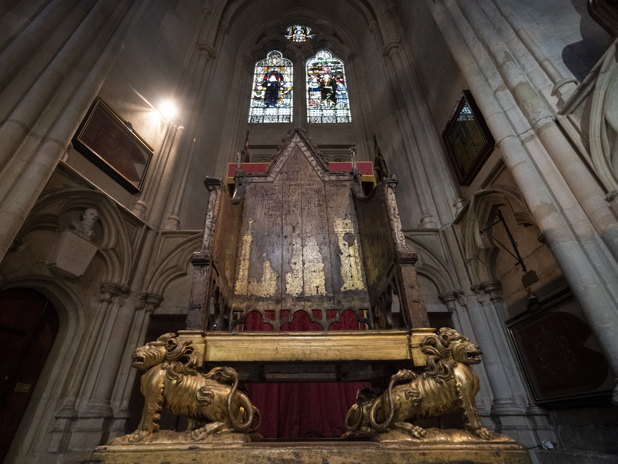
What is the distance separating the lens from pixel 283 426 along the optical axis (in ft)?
15.6

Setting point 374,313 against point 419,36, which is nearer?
point 374,313

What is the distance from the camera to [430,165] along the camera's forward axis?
7184mm

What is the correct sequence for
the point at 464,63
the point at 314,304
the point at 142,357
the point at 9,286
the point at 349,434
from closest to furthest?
1. the point at 142,357
2. the point at 349,434
3. the point at 314,304
4. the point at 9,286
5. the point at 464,63

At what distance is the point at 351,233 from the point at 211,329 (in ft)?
5.41

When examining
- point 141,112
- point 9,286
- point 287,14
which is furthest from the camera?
point 287,14

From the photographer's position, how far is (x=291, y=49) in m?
12.2

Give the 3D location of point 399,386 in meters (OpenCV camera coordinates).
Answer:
(0.45, 0.77, 1.63)

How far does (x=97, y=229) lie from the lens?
513cm

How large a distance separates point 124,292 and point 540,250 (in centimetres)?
617

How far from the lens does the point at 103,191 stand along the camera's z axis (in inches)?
197

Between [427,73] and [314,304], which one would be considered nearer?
[314,304]

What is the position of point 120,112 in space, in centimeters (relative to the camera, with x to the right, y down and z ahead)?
(-357, -226, 605)

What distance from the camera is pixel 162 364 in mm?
1603

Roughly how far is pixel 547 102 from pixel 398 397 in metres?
4.05

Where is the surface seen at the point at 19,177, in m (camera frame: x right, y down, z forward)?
(-3.05, -0.57, 3.34)

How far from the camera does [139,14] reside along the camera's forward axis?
6008mm

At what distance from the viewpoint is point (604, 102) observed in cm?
325

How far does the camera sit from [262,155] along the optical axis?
9567 mm

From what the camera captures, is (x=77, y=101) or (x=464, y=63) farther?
(x=464, y=63)

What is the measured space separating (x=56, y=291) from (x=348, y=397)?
15.0 ft

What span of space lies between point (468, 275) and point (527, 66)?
127 inches

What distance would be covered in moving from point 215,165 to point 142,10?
11.7 ft
